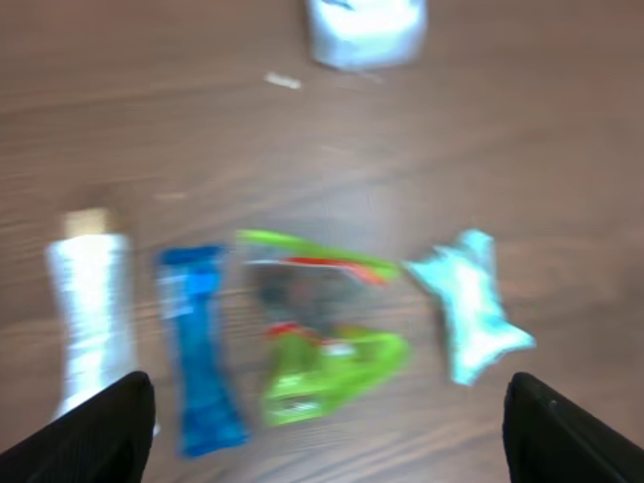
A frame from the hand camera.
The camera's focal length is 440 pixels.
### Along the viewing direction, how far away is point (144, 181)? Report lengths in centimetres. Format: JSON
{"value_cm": 43.3}

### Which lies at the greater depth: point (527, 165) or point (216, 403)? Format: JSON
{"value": "point (527, 165)"}

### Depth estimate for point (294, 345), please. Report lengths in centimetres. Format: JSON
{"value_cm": 41.5}

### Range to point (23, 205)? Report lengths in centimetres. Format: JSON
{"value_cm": 42.3}

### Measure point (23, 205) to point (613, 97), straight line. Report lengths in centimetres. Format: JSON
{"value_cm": 62.9}

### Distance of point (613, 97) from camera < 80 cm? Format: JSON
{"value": true}

